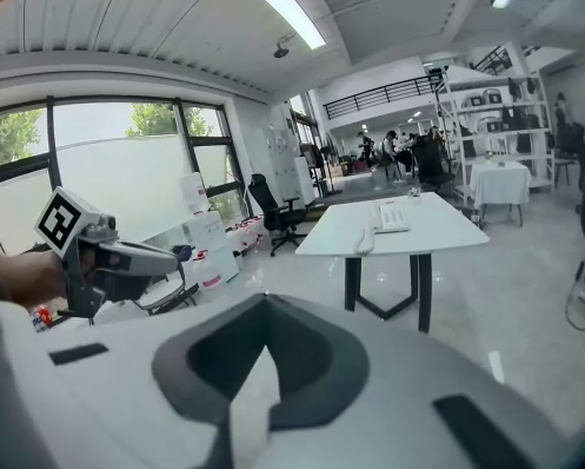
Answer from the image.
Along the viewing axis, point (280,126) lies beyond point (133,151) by 2.28 metres.
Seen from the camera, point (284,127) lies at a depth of 3.92 metres.
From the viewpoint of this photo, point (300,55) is 2.07 metres away.
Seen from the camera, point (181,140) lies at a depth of 2.04 metres.
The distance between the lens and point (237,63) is 1.85 metres.
